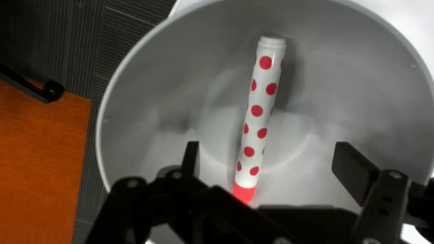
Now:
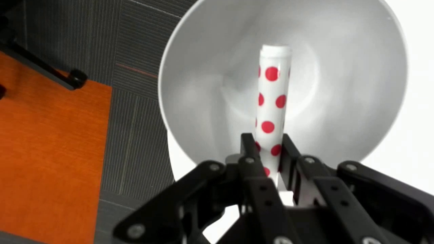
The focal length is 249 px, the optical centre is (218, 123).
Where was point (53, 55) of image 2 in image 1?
[27, 65]
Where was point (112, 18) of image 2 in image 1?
[92, 28]
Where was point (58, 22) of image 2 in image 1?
[34, 30]
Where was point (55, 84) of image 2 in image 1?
[29, 96]
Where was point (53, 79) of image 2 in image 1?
[25, 91]
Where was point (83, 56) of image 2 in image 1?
[61, 66]
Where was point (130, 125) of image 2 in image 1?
hidden
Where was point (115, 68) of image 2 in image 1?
[95, 80]
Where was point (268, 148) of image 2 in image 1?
moved
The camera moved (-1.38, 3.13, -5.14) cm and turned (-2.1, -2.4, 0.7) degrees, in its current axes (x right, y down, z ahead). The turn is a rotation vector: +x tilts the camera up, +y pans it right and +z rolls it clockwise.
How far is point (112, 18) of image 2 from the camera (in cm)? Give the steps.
Same point in image 1: (92, 28)
Lens distortion: small
Corrected for the turn = (92, 28) rotated by (2.1, 2.4, -0.7) degrees = (102, 21)
Disparity in x = 102 - 112 = -10 px
Pixels from centre = 102 - 218 = -116 px
Depth = (focal length × move right - pixels from centre × move ahead) / disparity = (249 × (-1.38) - (-116) × (-5.14)) / (-10) = (-343.62 - 596.24) / (-10) = -939.86 / (-10) = 94.0 cm
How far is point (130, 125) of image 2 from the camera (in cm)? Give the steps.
Same point in image 1: hidden, so can't triangulate
Depth by eye ≈ 113.0 cm
